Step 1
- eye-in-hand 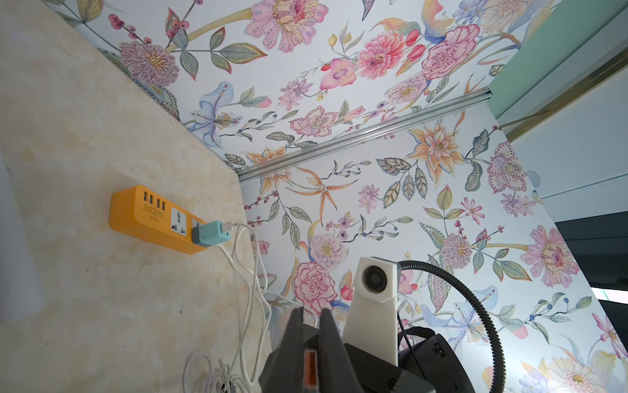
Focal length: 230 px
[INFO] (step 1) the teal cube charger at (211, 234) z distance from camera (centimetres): 35.8
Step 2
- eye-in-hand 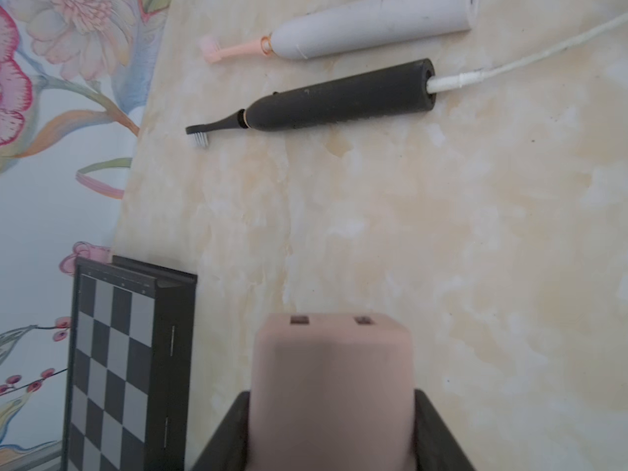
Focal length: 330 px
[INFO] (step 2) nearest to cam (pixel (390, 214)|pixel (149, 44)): pixel (390, 214)
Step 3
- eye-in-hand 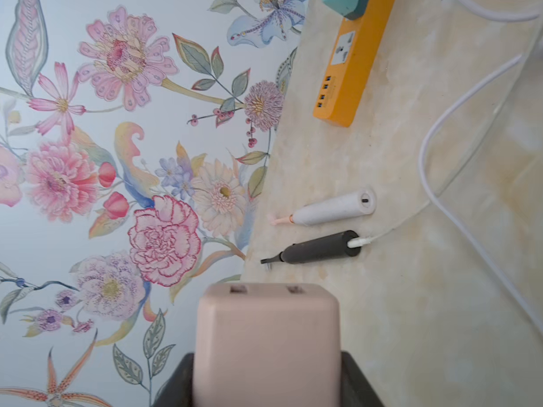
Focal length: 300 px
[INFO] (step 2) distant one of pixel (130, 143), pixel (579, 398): pixel (130, 143)
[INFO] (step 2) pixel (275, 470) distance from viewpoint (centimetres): 7.2
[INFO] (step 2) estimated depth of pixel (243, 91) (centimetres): 27.1
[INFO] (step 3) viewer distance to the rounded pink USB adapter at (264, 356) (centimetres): 7.7
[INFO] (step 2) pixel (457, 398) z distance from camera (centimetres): 16.9
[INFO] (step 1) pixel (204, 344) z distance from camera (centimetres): 36.6
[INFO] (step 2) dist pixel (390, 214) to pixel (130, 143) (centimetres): 34.6
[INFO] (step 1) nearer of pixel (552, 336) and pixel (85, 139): pixel (85, 139)
